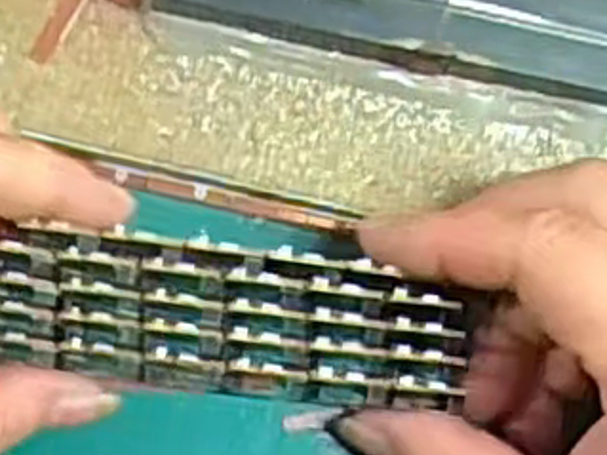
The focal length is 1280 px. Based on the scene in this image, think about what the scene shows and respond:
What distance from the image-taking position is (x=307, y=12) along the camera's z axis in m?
0.290

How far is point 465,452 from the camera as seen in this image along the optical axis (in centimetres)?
27.6

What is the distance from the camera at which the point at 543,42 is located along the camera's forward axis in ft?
0.966

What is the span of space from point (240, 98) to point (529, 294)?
89mm

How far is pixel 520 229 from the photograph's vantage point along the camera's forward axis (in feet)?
0.850

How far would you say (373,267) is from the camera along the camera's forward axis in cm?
28.1

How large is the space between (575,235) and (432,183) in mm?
58

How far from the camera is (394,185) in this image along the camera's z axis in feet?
0.999

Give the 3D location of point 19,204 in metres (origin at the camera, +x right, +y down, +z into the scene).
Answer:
(-0.056, -0.004, 0.258)

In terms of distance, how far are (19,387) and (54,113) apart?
6.6 cm

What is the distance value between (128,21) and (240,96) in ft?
0.101

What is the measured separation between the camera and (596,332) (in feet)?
0.804

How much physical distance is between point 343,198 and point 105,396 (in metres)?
0.071

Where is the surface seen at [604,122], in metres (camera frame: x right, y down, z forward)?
(0.072, -0.025, 0.309)

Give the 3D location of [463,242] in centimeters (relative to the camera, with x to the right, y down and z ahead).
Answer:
(3.3, 0.3, 26.5)

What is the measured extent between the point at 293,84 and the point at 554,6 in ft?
0.206

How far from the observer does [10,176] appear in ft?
0.835

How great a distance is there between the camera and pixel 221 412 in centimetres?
29.8
